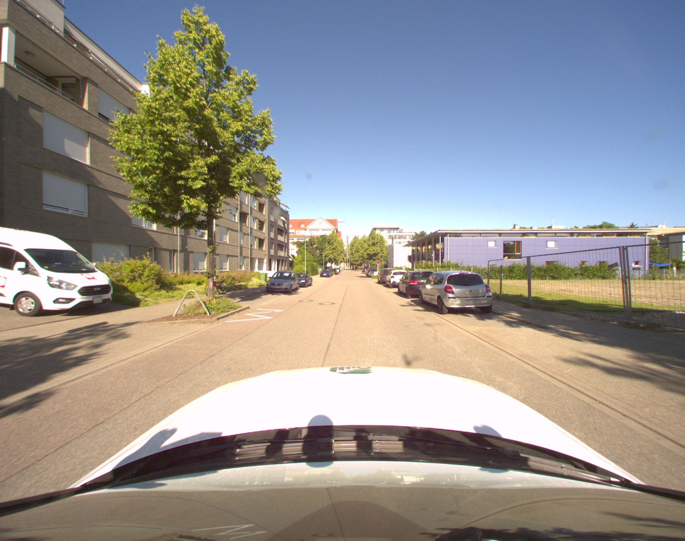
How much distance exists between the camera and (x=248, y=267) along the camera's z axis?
35286 mm

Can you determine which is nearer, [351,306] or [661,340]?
[661,340]

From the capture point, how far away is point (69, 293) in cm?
757

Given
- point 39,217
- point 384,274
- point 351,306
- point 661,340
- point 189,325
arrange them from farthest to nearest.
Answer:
point 384,274, point 39,217, point 351,306, point 189,325, point 661,340

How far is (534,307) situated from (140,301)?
15.8 metres

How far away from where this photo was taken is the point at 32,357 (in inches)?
179

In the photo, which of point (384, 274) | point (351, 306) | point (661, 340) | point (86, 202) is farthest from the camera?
point (384, 274)

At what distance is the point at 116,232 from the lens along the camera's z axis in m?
15.6

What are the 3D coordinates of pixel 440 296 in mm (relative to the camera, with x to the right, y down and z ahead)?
(3241, 937, 8953)

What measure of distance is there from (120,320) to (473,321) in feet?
34.0

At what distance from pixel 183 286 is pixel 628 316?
2093cm

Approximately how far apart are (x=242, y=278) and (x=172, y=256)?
5.52m

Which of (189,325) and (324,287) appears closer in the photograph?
(189,325)

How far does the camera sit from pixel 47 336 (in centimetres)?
575

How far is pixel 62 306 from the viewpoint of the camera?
24.5 feet

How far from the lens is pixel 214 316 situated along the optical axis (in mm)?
8399

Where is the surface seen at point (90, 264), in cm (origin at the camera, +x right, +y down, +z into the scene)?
(-896, -15, 895)

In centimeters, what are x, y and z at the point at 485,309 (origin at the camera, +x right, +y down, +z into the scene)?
(472, 137, 874)

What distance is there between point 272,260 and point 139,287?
109ft

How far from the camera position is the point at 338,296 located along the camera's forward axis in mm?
15139

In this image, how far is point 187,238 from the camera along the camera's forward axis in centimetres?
2224

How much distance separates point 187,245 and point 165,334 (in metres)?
18.8

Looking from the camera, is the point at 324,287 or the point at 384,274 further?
the point at 384,274
